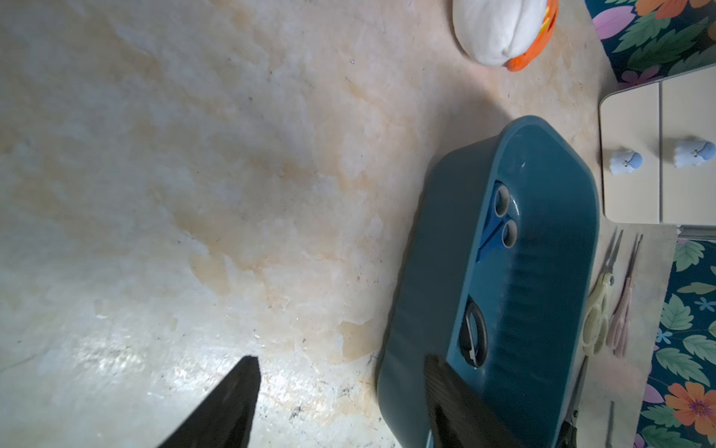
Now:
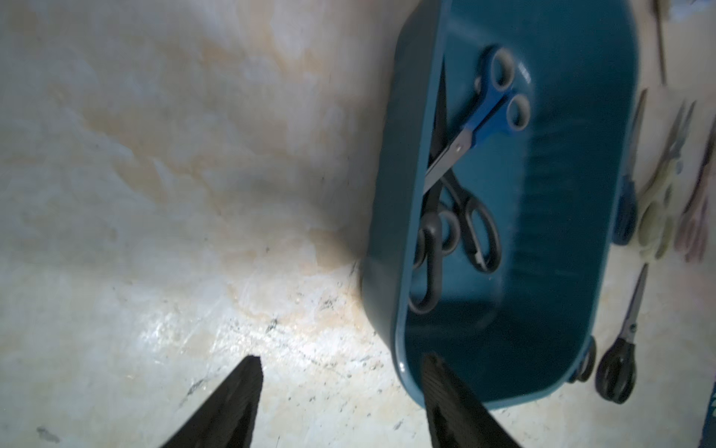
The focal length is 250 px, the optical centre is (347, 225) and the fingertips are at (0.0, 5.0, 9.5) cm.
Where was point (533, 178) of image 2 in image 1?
[515, 288]
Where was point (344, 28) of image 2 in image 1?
[392, 157]
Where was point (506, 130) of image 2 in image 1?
[500, 248]
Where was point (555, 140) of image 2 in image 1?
[535, 259]
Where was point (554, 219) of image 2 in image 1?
[531, 327]
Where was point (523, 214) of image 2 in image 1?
[505, 316]
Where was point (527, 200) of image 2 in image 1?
[509, 305]
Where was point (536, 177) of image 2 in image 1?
[517, 287]
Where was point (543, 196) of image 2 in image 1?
[522, 304]
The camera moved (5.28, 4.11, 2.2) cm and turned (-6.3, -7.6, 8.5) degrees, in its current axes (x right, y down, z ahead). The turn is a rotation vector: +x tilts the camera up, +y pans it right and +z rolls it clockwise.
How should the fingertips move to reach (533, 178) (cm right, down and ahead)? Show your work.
Match in image 1: (515, 288)
Lens distortion: small, but non-square pixels can throw off triangulation
Estimated depth ≈ 21.5 cm
Right of the camera ≈ 16.1 cm
Down from the camera ≈ -3.8 cm
From the fingertips = (right, down, depth) - fingertips = (16.1, -3.8, 21.5) - (0.0, 5.0, 9.5) = (16.1, -8.8, 12.0) cm
Between the fingers? no
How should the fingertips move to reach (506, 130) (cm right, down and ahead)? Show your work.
Match in image 1: (500, 248)
Lens distortion: small, but non-square pixels can throw off triangulation
Estimated depth ≈ 20.2 cm
Right of the camera ≈ 12.9 cm
Down from the camera ≈ -7.2 cm
From the fingertips = (right, down, depth) - fingertips = (12.9, -7.2, 20.2) - (0.0, 5.0, 9.5) = (12.9, -12.2, 10.7) cm
Between the fingers? no
